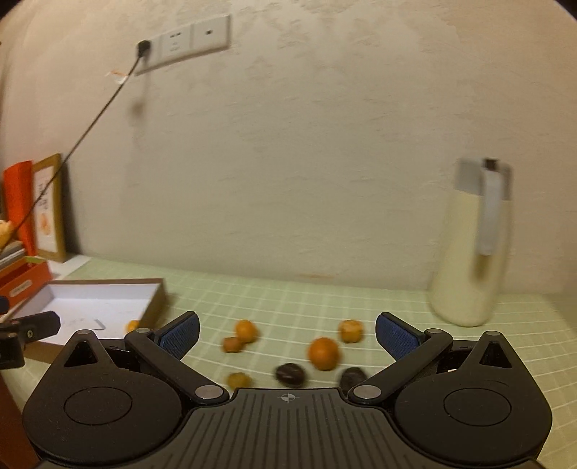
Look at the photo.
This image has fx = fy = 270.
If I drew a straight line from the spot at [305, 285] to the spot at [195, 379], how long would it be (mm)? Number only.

475

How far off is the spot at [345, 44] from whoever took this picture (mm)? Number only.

385

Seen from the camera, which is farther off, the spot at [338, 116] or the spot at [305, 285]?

spot at [305, 285]

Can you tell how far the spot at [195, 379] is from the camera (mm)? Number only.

62

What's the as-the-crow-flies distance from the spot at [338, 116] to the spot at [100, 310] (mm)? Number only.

588

